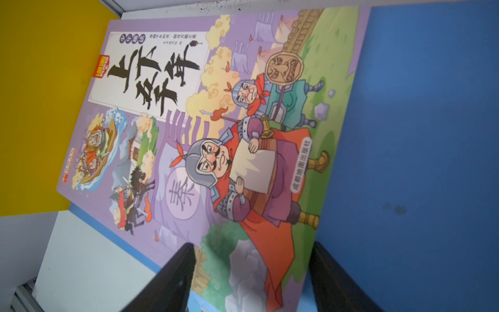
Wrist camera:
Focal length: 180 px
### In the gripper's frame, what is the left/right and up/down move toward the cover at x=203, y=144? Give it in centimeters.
3.2 cm to the left, 4.0 cm up.

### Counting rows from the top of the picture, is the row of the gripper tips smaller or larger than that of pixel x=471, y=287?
Smaller.

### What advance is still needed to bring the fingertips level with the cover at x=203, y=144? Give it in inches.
About 1.8 in.

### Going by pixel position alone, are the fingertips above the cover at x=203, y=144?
No.

